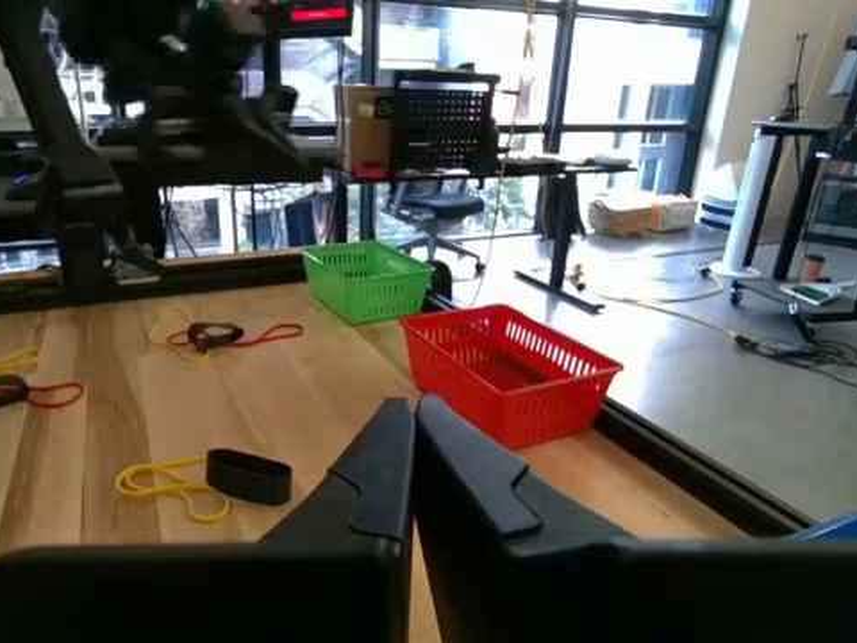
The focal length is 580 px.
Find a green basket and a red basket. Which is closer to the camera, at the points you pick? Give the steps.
Green basket: at (370, 279), depth ≈ 61.6 cm
Red basket: at (497, 354), depth ≈ 53.3 cm
Comparison: 53.3 < 61.6
Answer: red basket
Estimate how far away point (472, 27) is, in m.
3.992
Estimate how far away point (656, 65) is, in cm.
461.4
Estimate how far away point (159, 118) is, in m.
0.433
